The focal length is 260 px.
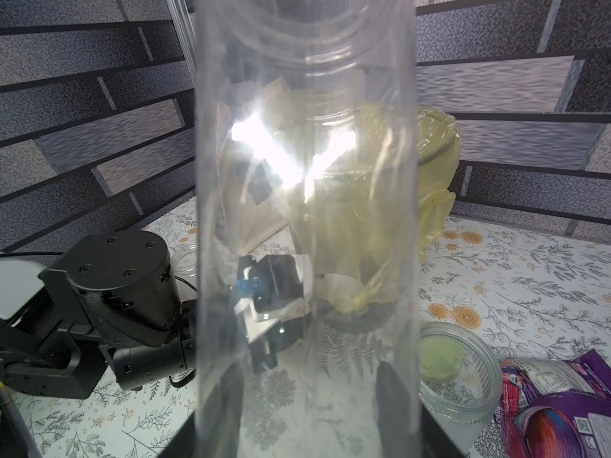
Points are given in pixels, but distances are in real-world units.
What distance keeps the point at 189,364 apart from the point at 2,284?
0.14 m

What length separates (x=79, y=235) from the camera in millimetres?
679

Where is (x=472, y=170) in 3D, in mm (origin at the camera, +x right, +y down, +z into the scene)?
(384, -125, 590)

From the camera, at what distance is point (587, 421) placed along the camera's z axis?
256mm

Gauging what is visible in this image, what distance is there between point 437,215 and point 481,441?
0.24 m

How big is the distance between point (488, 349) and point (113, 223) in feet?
2.92

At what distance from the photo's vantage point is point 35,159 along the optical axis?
0.58 meters

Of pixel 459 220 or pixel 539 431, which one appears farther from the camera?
pixel 459 220

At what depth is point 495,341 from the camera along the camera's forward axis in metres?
0.37

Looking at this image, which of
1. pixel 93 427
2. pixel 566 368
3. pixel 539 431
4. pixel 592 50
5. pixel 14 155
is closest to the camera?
pixel 539 431

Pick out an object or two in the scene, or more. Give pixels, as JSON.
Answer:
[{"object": "slim clear jar", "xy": [304, 221]}]

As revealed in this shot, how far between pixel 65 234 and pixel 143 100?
1.287 ft

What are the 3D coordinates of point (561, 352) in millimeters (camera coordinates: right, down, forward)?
(353, 160, 350)

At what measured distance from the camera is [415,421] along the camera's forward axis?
2.58 inches

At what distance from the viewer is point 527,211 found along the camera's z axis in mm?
571

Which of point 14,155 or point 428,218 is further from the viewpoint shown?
point 14,155

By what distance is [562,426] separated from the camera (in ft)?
0.84

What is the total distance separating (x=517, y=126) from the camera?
51.0cm
